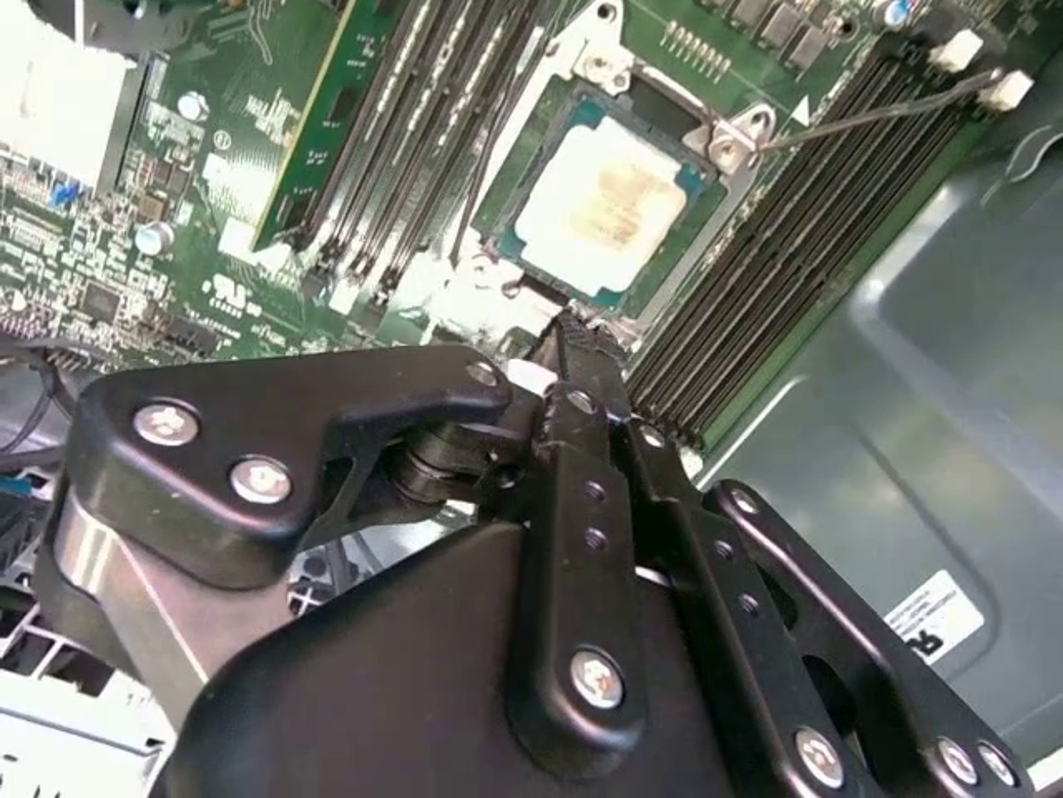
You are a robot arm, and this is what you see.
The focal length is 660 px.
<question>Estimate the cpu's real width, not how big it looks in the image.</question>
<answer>Around 1.7 inches.</answer>
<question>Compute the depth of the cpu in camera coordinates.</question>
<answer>Around 8.0 inches.</answer>
